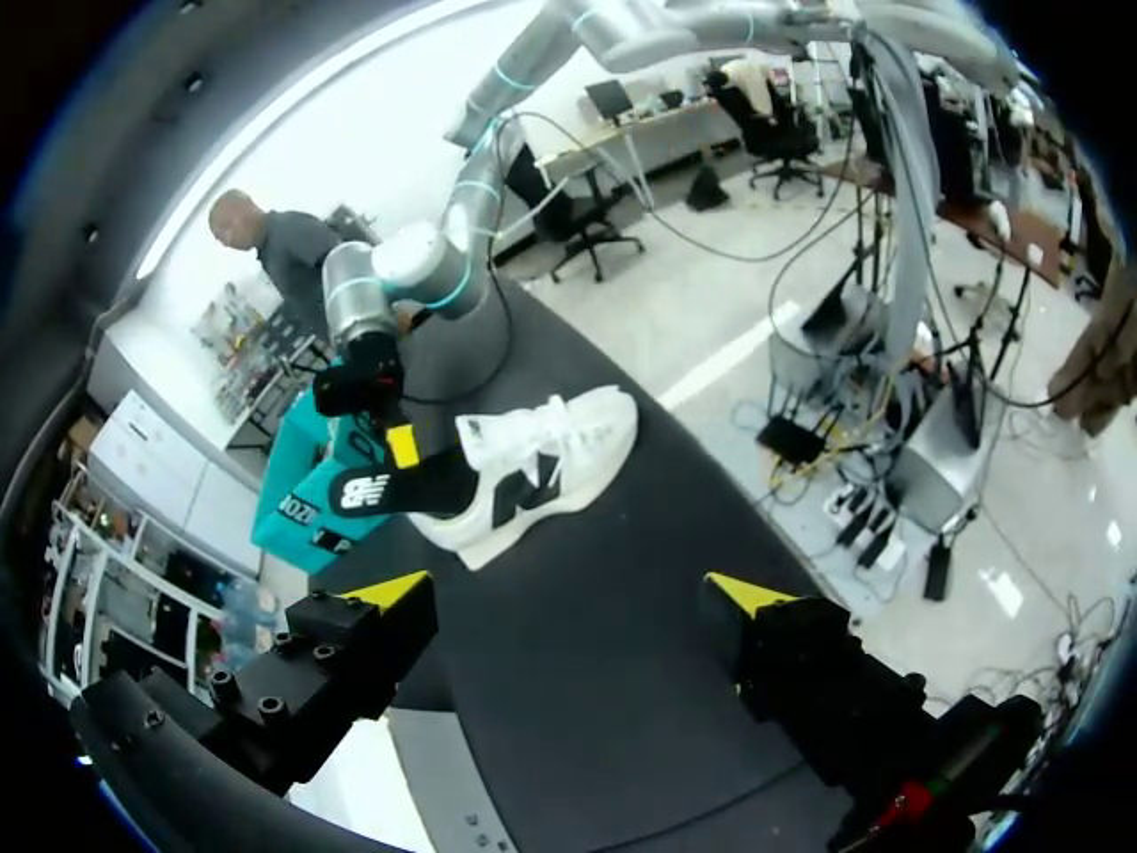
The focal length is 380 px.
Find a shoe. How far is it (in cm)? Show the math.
Location: (546, 461)
Opposite edges: (496, 416), (553, 515)
Size in pixels = √((553 - 496)² + (515 - 416)²) = 114 px
Actual size ≈ 12.9 cm
Depth = focal length × actual size / size in pixels = 380 × 12.9 / 114 = 43.0 cm
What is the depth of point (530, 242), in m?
3.12
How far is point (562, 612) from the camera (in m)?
0.36
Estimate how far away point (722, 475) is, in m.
0.37
